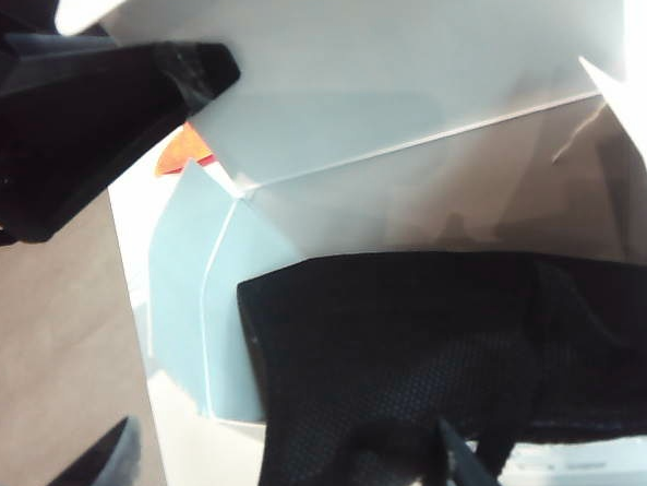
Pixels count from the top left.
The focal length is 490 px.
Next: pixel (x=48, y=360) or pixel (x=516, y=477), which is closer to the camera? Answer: pixel (x=516, y=477)
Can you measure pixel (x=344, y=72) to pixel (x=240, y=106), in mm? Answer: 32 mm
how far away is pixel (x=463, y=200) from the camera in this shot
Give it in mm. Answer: 164 mm
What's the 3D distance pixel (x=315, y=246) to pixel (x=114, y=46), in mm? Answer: 97 mm
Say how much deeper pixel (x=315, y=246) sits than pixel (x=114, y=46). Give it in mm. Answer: 65 mm
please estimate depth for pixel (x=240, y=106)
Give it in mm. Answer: 142 mm
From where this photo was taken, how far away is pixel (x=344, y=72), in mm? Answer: 130 mm
